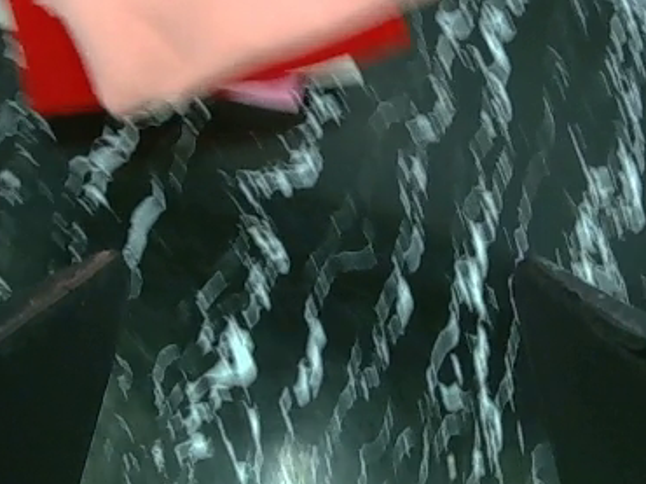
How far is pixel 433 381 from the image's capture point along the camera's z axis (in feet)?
1.661

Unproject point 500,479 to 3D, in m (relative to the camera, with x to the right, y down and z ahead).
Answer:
(0.128, 0.171, 0.505)

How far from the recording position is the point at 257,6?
0.394 meters

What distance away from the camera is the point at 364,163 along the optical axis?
1.720 ft

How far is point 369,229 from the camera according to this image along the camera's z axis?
1.690ft

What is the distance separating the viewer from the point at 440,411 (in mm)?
504

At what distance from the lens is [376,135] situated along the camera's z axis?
0.531 m

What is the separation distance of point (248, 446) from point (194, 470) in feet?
0.124

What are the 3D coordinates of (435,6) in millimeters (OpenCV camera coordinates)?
(96, -202, 567)

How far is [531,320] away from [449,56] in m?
0.458

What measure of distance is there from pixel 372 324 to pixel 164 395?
15.3cm

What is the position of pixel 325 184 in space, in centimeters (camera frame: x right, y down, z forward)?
(0.2, -4.4, 51.4)

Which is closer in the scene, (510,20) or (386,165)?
(386,165)

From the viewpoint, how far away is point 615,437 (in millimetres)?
101

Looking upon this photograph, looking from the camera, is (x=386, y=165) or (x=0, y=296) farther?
(x=386, y=165)

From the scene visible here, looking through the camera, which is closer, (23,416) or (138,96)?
(23,416)

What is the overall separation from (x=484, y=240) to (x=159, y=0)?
303 millimetres

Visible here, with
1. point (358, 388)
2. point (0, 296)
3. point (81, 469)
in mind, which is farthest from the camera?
point (358, 388)

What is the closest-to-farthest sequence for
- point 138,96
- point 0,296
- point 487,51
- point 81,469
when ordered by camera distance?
point 81,469 < point 138,96 < point 0,296 < point 487,51

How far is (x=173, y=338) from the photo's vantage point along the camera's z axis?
46.7 cm

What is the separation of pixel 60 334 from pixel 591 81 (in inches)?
22.66

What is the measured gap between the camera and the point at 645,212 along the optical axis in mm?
579

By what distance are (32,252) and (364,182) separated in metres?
0.240
